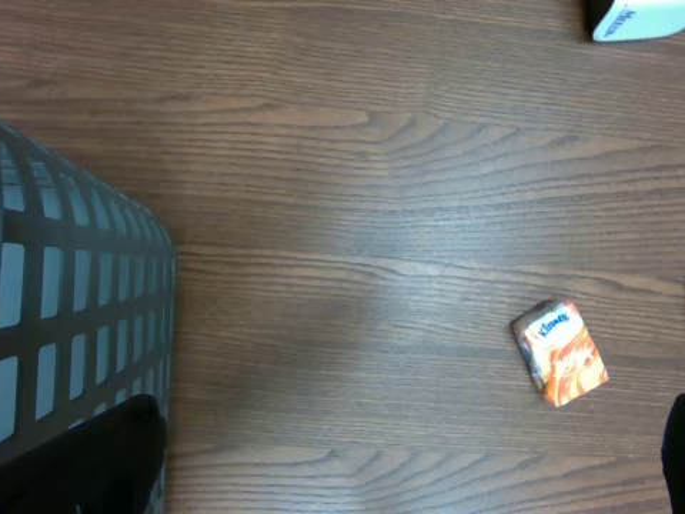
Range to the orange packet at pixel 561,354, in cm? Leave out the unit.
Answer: 37.5
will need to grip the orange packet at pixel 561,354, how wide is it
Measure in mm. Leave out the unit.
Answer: 54
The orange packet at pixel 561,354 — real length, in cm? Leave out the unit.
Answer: 7.9
